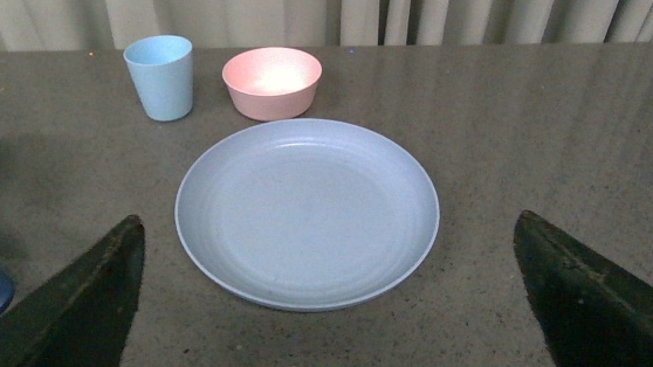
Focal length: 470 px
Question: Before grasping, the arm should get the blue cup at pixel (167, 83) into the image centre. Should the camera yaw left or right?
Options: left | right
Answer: left

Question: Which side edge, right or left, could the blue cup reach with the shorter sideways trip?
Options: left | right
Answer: left

